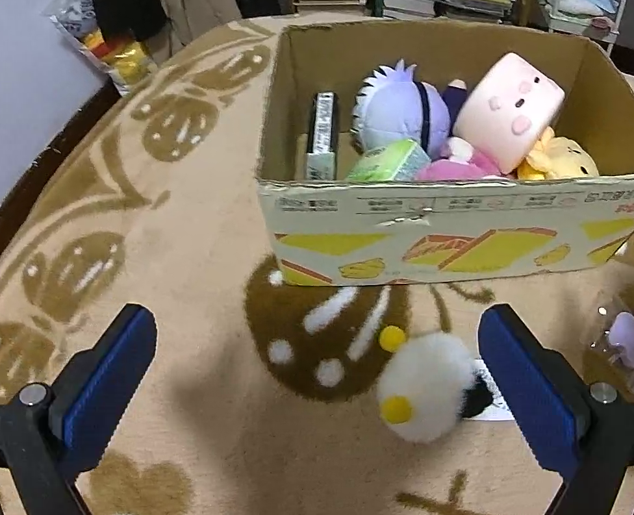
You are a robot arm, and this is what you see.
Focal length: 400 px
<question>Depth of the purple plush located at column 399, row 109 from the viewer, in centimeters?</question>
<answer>25.9 centimeters</answer>
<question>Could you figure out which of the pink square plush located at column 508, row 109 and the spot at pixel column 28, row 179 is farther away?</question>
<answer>The spot at pixel column 28, row 179</answer>
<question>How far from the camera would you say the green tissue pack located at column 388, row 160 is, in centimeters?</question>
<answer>24.4 centimeters</answer>
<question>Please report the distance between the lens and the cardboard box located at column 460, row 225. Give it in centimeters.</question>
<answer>19.5 centimeters</answer>
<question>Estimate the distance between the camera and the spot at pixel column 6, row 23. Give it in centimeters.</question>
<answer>67.1 centimeters</answer>
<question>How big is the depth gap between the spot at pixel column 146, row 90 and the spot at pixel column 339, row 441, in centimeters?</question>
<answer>21.8 centimeters</answer>
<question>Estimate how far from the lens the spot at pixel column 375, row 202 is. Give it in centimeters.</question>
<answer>17.7 centimeters</answer>
